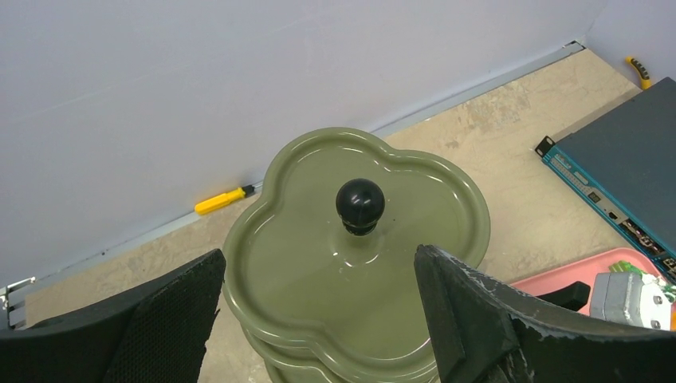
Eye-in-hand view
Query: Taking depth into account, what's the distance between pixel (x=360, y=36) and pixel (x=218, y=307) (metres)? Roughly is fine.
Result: Roughly 0.42 m
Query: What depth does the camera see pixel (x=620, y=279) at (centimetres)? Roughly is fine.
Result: Roughly 24 cm
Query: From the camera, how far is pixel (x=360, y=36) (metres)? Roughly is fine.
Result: Roughly 0.46 m
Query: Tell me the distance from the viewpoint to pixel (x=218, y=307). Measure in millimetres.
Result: Roughly 477 mm
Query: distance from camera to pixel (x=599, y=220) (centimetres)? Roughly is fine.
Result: Roughly 53 cm
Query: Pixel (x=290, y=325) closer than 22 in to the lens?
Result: Yes
